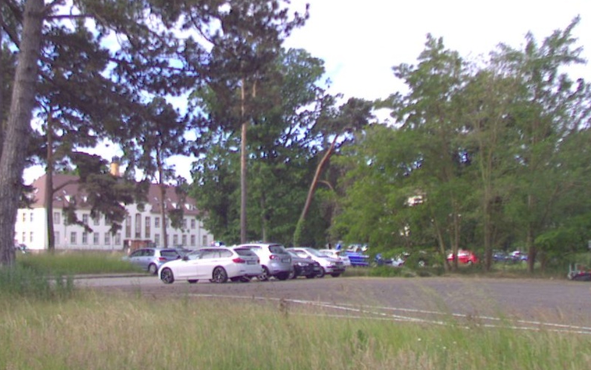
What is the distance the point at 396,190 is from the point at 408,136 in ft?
12.2

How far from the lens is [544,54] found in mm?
31880

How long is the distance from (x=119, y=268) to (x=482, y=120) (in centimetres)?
1994

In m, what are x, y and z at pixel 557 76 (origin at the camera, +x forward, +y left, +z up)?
(33.26, -11.04, 4.44)

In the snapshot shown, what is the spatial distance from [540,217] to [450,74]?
6.71m

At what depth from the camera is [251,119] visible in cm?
2174

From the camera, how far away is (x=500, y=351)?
287 inches

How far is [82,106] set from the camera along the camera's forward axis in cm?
2180

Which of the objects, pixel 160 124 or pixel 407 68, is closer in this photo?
pixel 160 124

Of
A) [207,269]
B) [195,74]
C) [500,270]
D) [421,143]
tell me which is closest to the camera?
[195,74]

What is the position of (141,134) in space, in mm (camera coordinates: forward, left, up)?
(22360, 4714, 1513)

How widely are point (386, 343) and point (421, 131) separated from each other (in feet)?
83.4

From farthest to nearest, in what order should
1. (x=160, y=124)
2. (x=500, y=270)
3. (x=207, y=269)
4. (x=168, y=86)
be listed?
(x=500, y=270), (x=207, y=269), (x=168, y=86), (x=160, y=124)

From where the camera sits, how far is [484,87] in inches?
1340

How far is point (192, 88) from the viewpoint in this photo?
21346 mm

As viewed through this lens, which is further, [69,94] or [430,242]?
[430,242]

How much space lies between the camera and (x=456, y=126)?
31562 millimetres

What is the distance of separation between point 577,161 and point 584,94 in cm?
353

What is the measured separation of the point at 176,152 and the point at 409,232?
15.4m

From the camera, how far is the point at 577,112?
29810mm

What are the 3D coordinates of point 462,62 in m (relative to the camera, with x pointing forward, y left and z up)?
(33.73, -7.16, 5.19)

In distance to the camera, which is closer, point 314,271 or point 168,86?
point 168,86

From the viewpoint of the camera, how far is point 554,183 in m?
28.7
